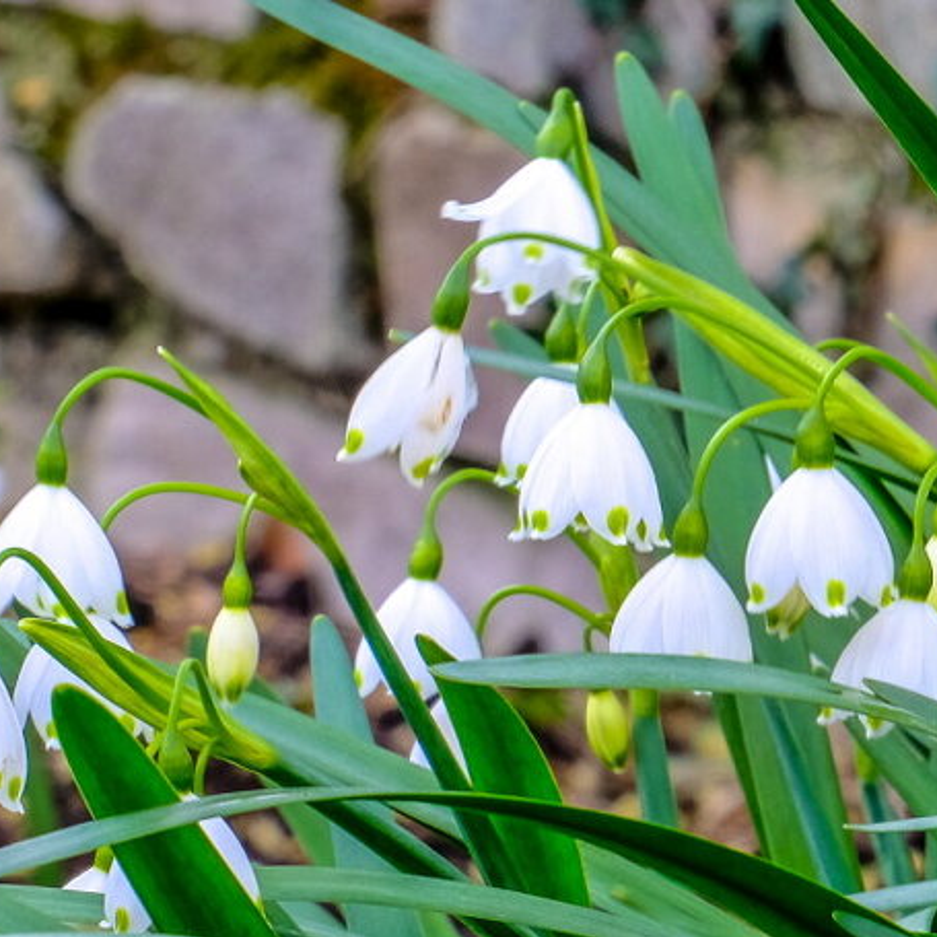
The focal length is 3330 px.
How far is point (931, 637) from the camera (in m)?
0.420
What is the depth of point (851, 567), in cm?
42.1
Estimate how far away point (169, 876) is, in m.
0.409
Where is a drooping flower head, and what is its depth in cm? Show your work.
Location: (818, 538)
Edge pixels: (814, 610), (820, 417)
Apparent span = sqrt((820 - 814)^2 + (610 - 417)^2) = 193 px
True span ≈ 2.4 cm
Distance from the camera = focal length * true span / apparent span = 3330 * 2.4 / 193 = 41.4 cm
